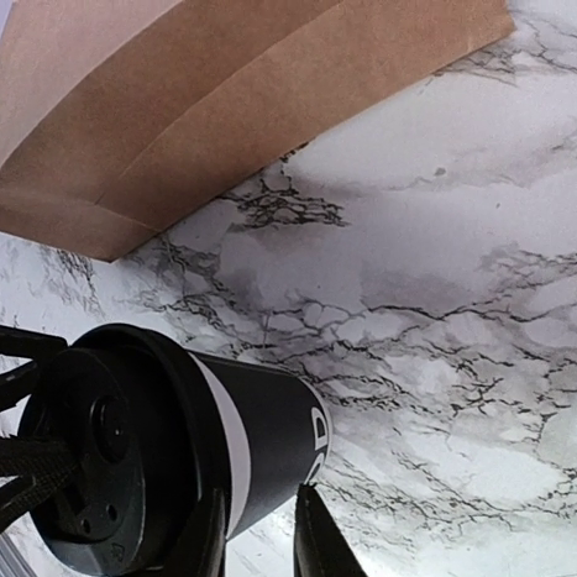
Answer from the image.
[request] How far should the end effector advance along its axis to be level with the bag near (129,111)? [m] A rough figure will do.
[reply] Depth-wise, along the approach, the bag near (129,111) lies in front of the fingers by 0.14m.
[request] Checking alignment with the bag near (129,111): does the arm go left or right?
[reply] With respect to the fingers, the bag near (129,111) is located on the left.
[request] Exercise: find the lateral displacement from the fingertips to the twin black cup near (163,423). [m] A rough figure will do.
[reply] Taken left-right from the claw, the twin black cup near (163,423) is located 0.02m left.
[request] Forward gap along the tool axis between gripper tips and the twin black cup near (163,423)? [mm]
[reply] Along where the gripper points, the separation between its tips and the twin black cup near (163,423) is 15mm.
